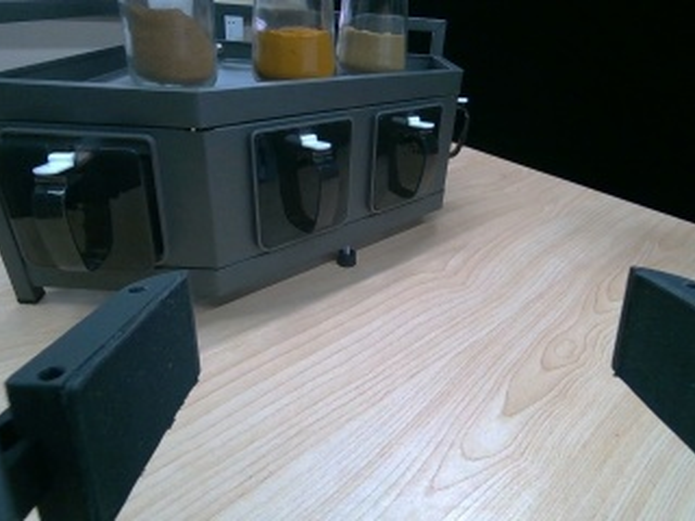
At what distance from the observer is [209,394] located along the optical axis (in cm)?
25.8

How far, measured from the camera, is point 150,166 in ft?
0.893

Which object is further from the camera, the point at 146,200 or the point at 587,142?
the point at 587,142

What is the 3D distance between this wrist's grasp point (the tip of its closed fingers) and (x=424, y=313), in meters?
0.232

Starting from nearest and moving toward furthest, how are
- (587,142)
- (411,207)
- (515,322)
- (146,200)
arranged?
1. (146,200)
2. (515,322)
3. (411,207)
4. (587,142)

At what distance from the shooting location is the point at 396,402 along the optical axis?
0.262 meters

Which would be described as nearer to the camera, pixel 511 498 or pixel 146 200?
pixel 511 498

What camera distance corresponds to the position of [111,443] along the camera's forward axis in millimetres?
67

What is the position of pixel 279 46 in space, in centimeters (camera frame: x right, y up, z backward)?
(-5.1, 15.9, -35.1)

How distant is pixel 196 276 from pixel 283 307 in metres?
0.062

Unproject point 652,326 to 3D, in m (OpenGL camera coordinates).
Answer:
(0.060, -0.013, -0.091)

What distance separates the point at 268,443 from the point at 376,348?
9.7cm

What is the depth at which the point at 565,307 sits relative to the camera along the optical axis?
1.187ft

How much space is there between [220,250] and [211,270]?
0.015 m

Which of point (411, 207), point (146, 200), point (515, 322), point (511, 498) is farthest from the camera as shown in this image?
point (411, 207)

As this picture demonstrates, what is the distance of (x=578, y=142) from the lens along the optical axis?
0.935m

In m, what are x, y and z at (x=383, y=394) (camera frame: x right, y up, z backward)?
(0.020, -0.075, -0.266)

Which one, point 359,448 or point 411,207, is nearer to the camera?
point 359,448

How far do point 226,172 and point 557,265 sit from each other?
30.1 centimetres

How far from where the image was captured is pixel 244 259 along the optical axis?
0.324 m

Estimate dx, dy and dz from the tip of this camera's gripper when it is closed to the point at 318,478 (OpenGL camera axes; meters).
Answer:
(-0.025, -0.092, -0.102)

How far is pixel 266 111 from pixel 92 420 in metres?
0.258

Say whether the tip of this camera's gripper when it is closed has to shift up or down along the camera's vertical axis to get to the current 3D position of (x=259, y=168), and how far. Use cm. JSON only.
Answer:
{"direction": "up", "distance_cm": 6.6}

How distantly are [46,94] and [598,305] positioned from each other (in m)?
0.403

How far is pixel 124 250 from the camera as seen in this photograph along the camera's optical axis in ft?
0.949

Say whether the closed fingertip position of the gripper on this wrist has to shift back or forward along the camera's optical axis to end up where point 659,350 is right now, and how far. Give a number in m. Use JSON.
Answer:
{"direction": "back", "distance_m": 0.024}

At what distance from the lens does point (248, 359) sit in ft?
0.934
